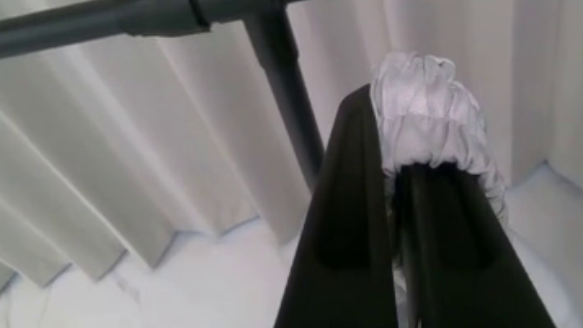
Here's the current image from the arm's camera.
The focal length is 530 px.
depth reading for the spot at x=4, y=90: 41.4 inches
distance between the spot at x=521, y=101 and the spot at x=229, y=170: 28.0 inches
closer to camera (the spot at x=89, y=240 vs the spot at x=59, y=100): The spot at x=59, y=100
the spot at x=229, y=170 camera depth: 52.3 inches
